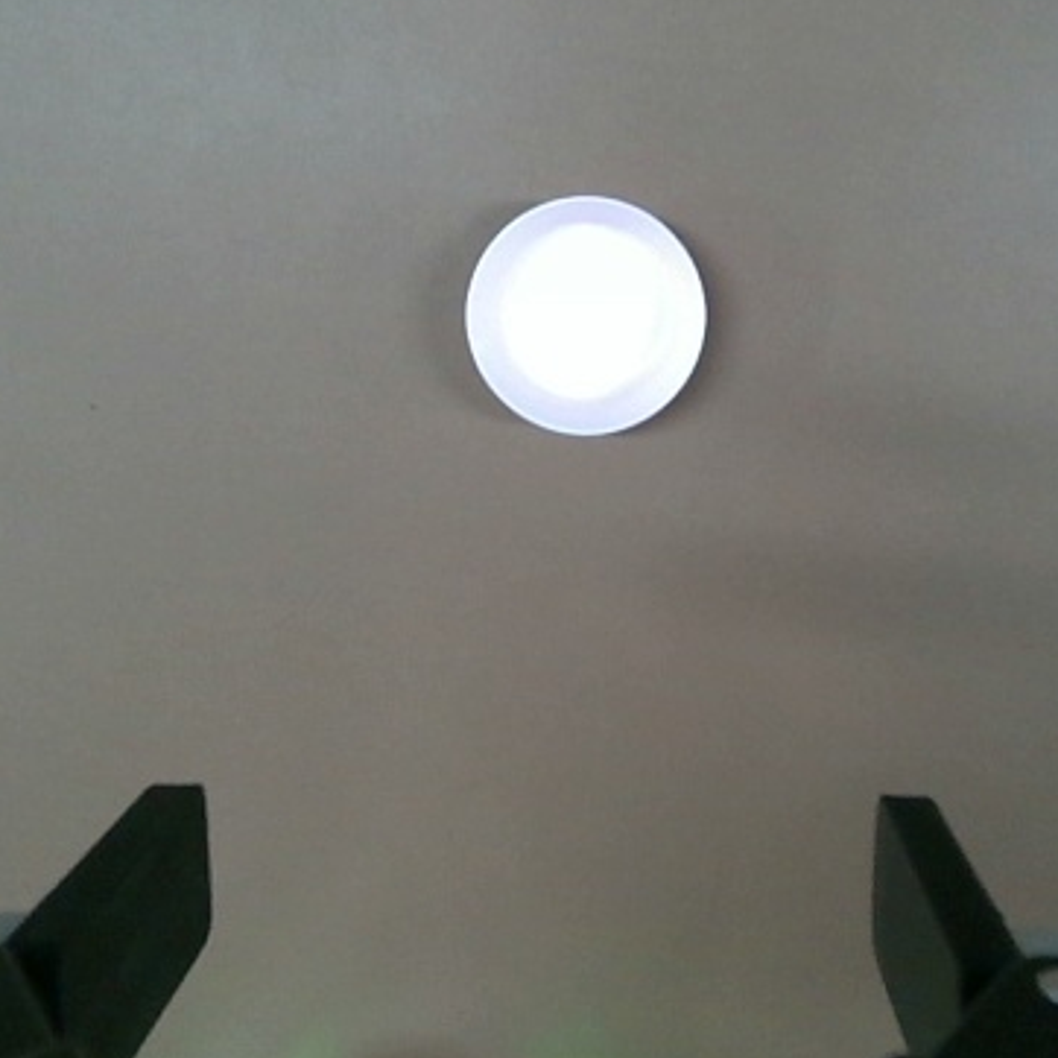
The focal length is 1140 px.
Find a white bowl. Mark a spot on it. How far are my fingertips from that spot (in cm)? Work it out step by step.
Where the fingertips would meet: pixel (543, 861), depth ≈ 16.4 cm
White bowl: pixel (585, 314), depth ≈ 60.8 cm
Forward = object depth − fingertip depth = 60.8 − 16.4 = 44.4 cm
Right of the fingertips ≈ -0.5 cm
Down from the fingertips ≈ -12.6 cm
Total distance = √(forward² + right² + down²) = √(44.4² + (-0.5)² + (-12.6)²) = 46.2 cm
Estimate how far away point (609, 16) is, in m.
0.58
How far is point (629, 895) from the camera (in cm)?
66.3
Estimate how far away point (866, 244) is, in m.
0.60
